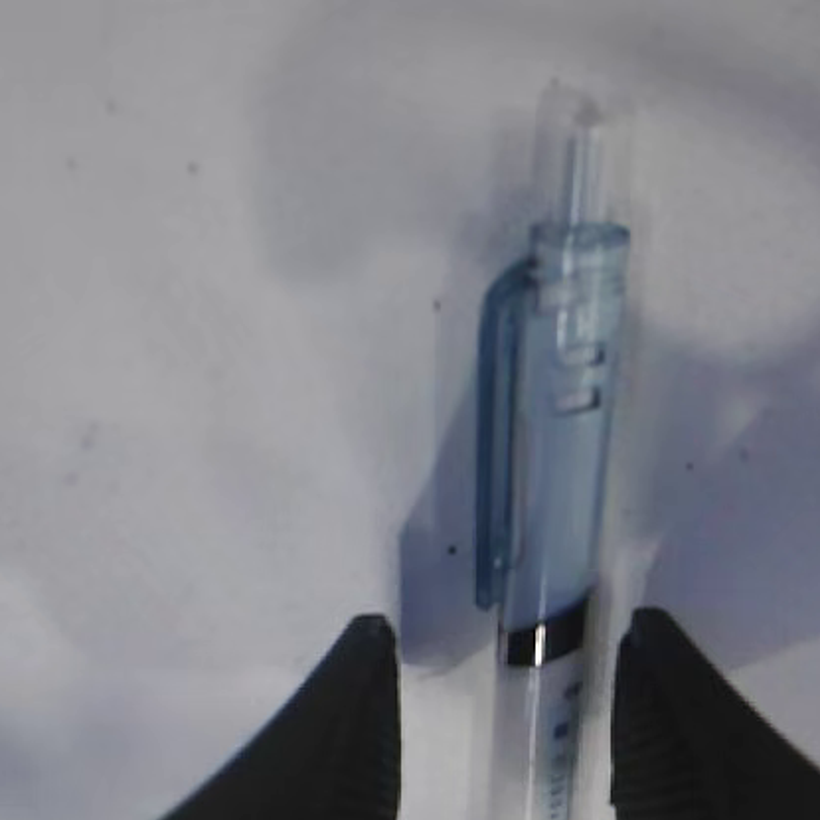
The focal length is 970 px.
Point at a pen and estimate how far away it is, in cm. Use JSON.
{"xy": [554, 307], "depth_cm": 10.2}
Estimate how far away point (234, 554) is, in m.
0.129
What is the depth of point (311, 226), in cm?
11.1
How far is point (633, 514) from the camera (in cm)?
11.8
